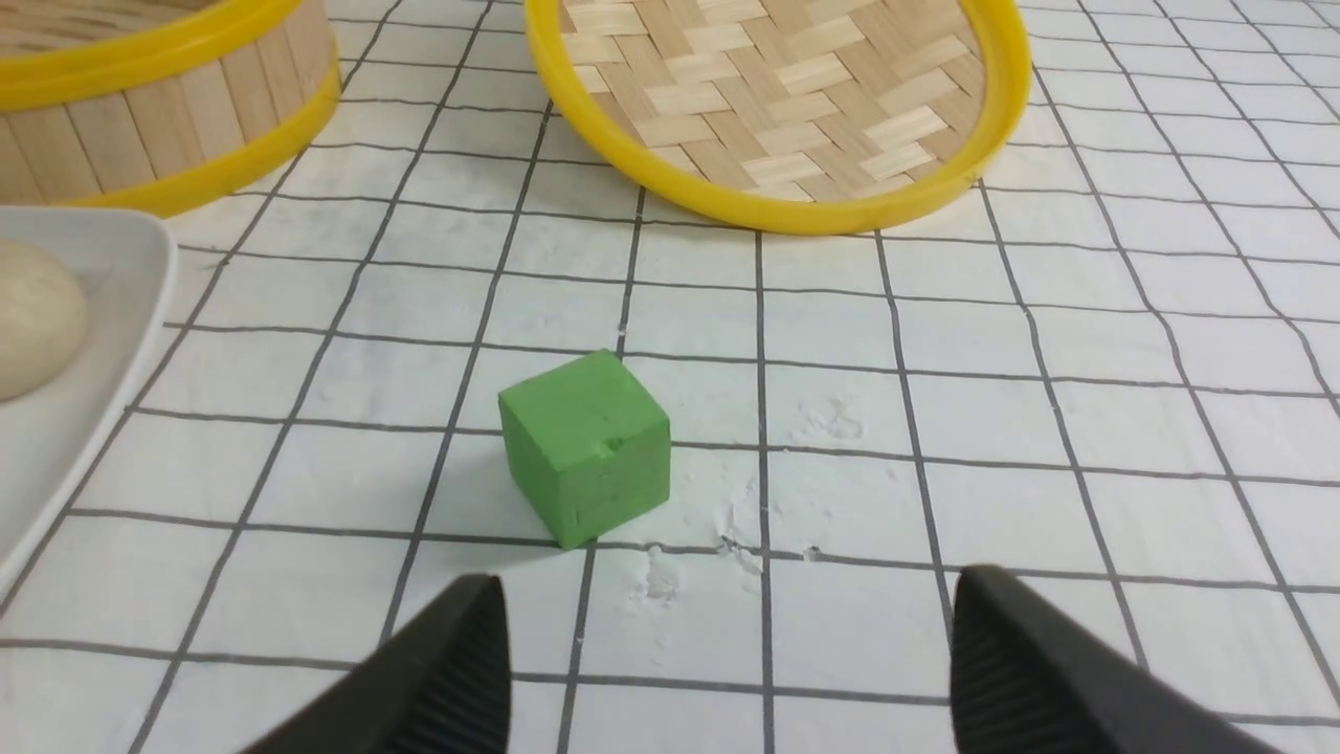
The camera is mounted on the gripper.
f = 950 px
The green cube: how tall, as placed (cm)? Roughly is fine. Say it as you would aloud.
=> four centimetres
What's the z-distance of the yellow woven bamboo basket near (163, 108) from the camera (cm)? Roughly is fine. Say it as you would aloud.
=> thirty-four centimetres
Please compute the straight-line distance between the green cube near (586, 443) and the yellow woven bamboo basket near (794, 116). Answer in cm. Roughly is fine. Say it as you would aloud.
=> twenty-four centimetres
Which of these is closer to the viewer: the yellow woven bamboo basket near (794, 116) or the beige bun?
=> the beige bun
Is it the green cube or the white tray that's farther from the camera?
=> the white tray
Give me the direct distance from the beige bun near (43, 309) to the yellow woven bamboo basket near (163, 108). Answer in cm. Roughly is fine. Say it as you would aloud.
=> ten centimetres
